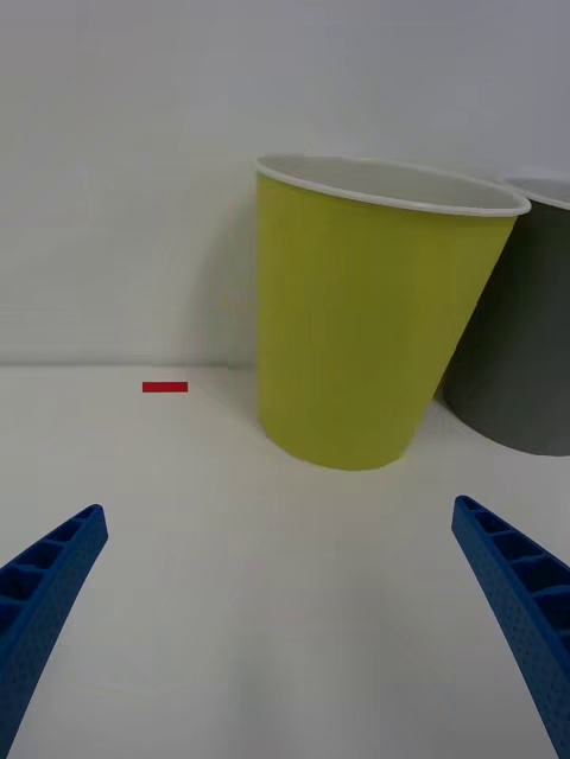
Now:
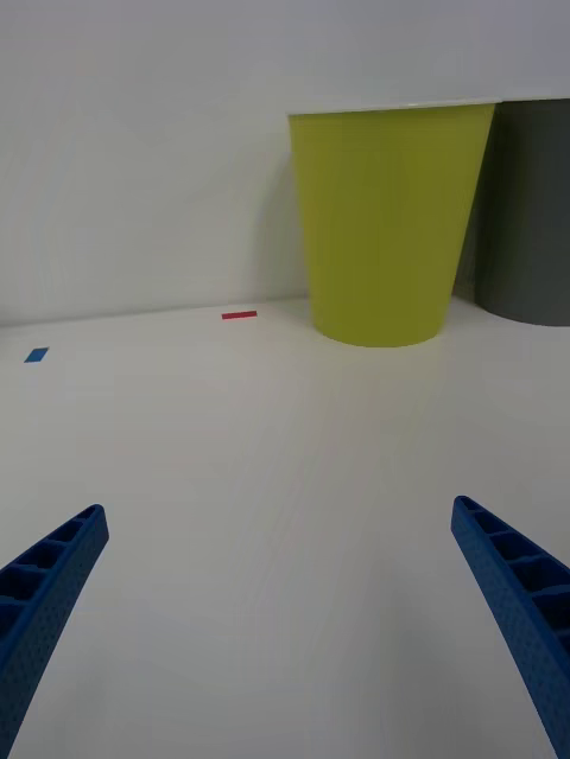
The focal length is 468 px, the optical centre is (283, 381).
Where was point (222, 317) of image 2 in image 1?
[143, 386]
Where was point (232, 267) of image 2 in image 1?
[161, 325]
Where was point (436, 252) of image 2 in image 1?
[420, 374]
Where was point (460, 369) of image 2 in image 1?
[430, 522]
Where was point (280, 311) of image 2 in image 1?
[216, 388]
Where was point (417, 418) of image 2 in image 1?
[381, 618]
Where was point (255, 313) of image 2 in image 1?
[186, 387]
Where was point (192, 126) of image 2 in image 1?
[126, 147]
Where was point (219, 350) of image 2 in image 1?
[130, 450]
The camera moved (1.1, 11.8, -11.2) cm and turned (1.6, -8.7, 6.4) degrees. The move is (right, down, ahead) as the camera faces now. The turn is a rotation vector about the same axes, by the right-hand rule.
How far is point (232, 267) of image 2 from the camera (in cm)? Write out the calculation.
Same point in image 1: (161, 325)
Lens distortion: small
With the camera's turn undone = (161, 325) rotated by (-1.6, 8.7, -6.4) degrees = (230, 349)
Shift in y = 349 - 267 = 82 px
Pixels from centre = 349 - 381 = -32 px
Depth = (focal length * move down - pixels from centre * move ahead) / shift = (468 * 11.8 - (-32) * (-11.2)) / 82 = (5522.4 - 358.4) / 82 = 5164 / 82 = 63.0 cm
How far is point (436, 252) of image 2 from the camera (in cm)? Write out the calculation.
Same point in image 1: (420, 374)
Lens distortion: small
With the camera's turn undone = (420, 374) rotated by (-1.6, 8.7, -6.4) degrees = (500, 367)
Shift in y = 367 - 252 = 115 px
Pixels from centre = 367 - 381 = -14 px
Depth = (focal length * move down - pixels from centre * move ahead) / shift = (468 * 11.8 - (-14) * (-11.2)) / 115 = (5522.4 - 156.8) / 115 = 5365.6 / 115 = 46.7 cm
